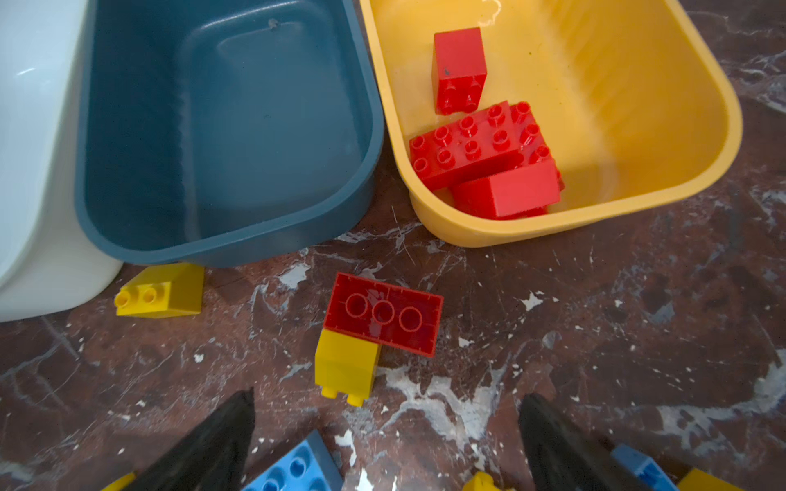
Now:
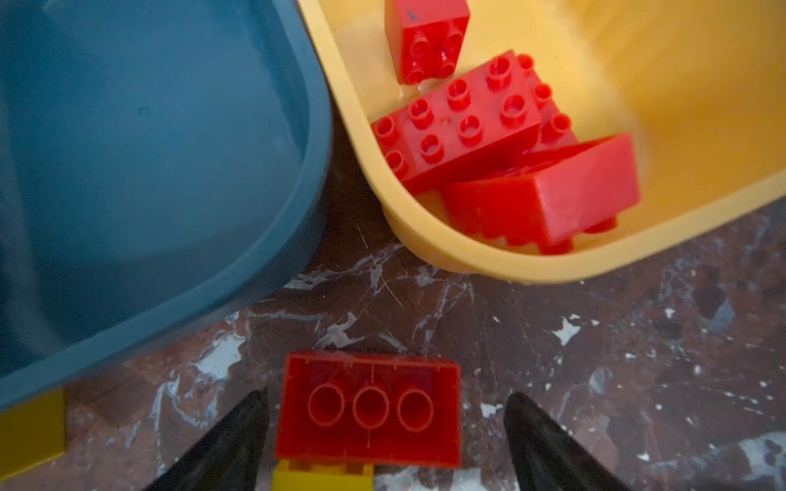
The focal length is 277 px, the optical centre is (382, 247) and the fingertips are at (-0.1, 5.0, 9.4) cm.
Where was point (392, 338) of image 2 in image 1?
[404, 283]
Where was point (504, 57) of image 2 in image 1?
[499, 106]
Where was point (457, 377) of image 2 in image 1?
[440, 305]
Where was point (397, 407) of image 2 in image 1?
[399, 315]
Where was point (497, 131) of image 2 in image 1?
[489, 152]
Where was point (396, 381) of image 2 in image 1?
[401, 300]
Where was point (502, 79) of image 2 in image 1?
[496, 119]
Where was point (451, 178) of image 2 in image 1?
[458, 180]
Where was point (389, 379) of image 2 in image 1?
[397, 298]
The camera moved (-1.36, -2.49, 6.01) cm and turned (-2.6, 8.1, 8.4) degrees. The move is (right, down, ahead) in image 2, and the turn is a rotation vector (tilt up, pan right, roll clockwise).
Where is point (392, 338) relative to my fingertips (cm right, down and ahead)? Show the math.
Same point in image 1: (404, 283)
Lens distortion: small
With the camera's turn undone = (404, 283) rotated by (2.6, -8.1, -8.4) degrees = (369, 270)
Parallax in y = 270 - 338 = -68 px
Pixels from centre = 270 - 247 = 23 px
Depth = (focal length × move down - pixels from centre × move ahead) / parallax = (277 × (-2.49) - 23 × 6.01) / (-68) = (-689.73 - 138.23) / (-68) = -827.96 / (-68) = 12.2 cm
Right of the camera ≈ 0.5 cm
Down from the camera ≈ 3.8 cm
From the fingertips = (right, down, depth) - fingertips = (0.5, 3.8, 12.2) - (-0.1, 5.0, 9.4) = (0.6, -1.2, 2.8) cm
Would the fingertips close on that exact spot? no
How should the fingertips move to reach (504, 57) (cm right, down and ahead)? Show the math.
Same point in image 1: (499, 106)
Lens distortion: small
With the camera's turn undone = (499, 106) rotated by (2.6, -8.1, -8.4) degrees = (436, 84)
Parallax in x = 436 - 504 = -68 px
Pixels from centre = 436 - 382 = 54 px
Depth = (focal length × move right - pixels from centre × move ahead) / parallax = (277 × (-1.36) - 54 × 6.01) / (-68) = (-376.72 - 324.54) / (-68) = -701.26 / (-68) = 10.3 cm
Right of the camera ≈ 4.6 cm
Down from the camera ≈ -6.6 cm
From the fingertips = (right, down, depth) - fingertips = (4.6, -6.6, 10.3) - (-0.1, 5.0, 9.4) = (4.7, -11.6, 0.9) cm
Would the fingertips close on that exact spot? no
